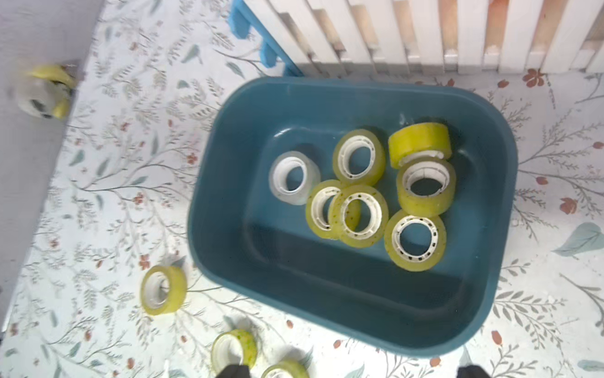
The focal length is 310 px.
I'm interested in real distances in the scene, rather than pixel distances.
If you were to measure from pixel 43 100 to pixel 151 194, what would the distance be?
283mm

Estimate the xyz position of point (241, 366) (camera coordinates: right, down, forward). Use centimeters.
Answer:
(-1.8, 5.3, 9.9)

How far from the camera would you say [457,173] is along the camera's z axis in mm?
241

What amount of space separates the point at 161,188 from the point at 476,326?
378mm

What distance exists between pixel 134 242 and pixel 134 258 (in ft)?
0.063

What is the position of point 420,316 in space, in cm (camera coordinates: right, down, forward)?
(9.4, 9.4, 22.7)

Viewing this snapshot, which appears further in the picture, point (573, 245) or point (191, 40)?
point (191, 40)

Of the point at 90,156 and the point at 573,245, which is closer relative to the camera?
the point at 573,245

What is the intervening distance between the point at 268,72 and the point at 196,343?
28.5 centimetres

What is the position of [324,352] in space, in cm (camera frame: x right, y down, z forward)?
(2.2, 13.6, 26.8)

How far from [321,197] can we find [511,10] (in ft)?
0.623

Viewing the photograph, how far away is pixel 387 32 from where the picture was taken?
24.1cm

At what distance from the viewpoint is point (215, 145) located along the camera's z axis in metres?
0.294

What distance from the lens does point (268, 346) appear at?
29.7 cm

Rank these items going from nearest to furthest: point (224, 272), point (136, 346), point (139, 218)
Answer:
point (224, 272) < point (136, 346) < point (139, 218)

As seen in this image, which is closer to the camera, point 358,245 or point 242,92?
point 358,245

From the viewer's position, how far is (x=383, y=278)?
0.253m

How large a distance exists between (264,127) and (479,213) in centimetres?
21.6

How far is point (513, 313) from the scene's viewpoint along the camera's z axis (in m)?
0.202

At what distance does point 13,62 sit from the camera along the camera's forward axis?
570mm

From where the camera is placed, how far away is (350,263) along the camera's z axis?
271mm

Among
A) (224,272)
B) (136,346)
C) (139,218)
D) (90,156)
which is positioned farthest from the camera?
(90,156)

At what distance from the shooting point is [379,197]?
0.248 m
